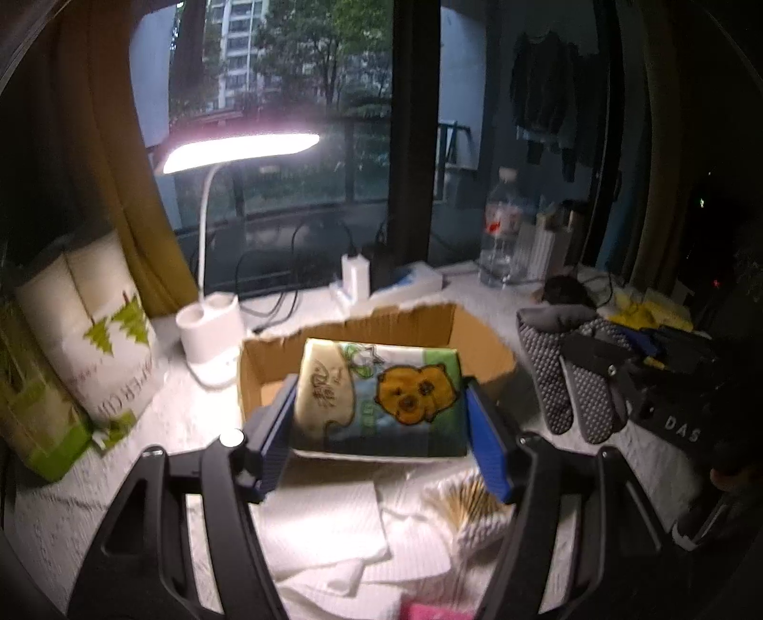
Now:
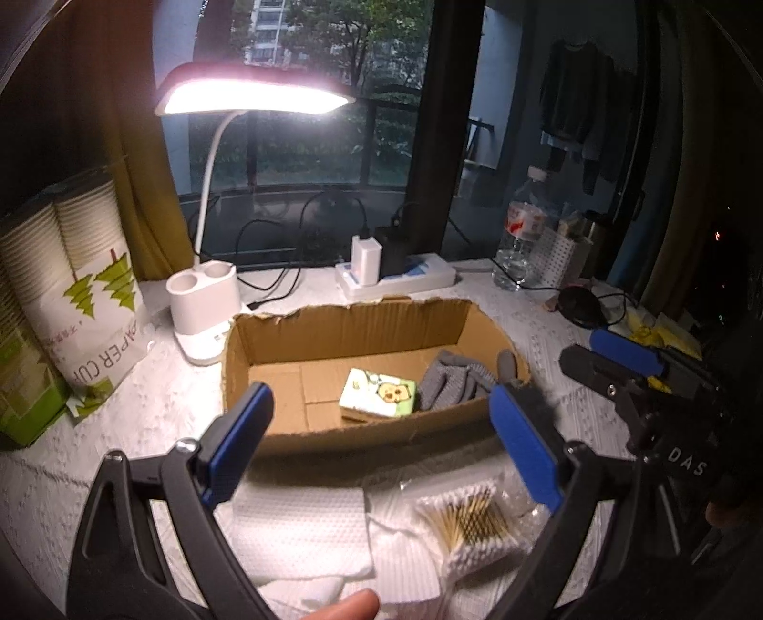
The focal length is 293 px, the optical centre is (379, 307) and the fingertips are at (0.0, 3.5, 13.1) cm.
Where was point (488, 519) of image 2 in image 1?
[490, 497]
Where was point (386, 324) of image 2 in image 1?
[379, 333]
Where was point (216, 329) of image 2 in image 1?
[226, 355]
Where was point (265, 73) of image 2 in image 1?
[250, 124]
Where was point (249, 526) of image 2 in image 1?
[274, 524]
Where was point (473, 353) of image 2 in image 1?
[465, 350]
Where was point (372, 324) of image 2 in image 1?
[367, 335]
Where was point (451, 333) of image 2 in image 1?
[442, 335]
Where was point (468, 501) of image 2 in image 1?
[469, 483]
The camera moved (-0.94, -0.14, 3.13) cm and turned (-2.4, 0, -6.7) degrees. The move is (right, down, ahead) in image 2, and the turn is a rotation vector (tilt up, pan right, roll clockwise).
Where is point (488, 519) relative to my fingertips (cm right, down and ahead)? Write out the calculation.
Match in image 1: (490, 497)
Lens distortion: too large to triangulate
Depth ≈ 16.4 cm
Right of the camera ≈ 8.1 cm
Down from the camera ≈ 15.7 cm
Offset = (right, down, depth) - fingertips = (8.1, 15.7, 16.4) - (0.0, 3.5, 13.1) = (8.1, 12.2, 3.3) cm
If I closed now, would that point be between the fingertips? no
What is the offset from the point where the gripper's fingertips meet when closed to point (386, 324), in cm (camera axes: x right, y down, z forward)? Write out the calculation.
Match in image 1: (379, 333)
Lens distortion: small
Without the rotation = (379, 333) rotated by (2.4, 0, 6.7) degrees = (377, 321)
Parallax in x = 377 - 386 = -9 px, too small to triangulate
Depth ≈ 31.2 cm
Right of the camera = (x - centre x) * depth / focal length = (386 - 379) * 31.2 / 293 = 0.7 cm
Down from the camera = (y - centre y) * depth / focal length = (324 - 307) * 31.2 / 293 = 1.8 cm
Offset = (right, down, depth) - fingertips = (0.7, 1.8, 31.2) - (0.0, 3.5, 13.1) = (0.7, -1.7, 18.1) cm
If I closed now, would that point be between the fingertips? no
